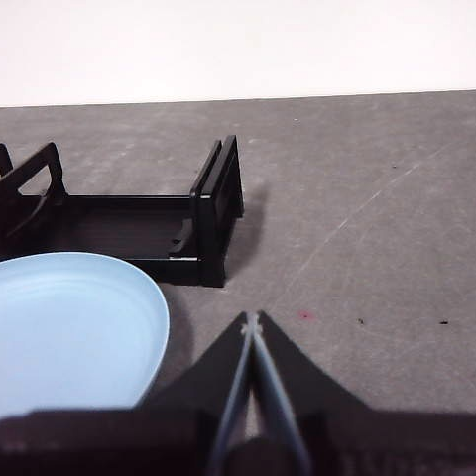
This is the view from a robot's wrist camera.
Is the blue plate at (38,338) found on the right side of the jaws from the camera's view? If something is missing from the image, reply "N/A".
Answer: no
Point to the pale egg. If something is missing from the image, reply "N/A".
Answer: N/A
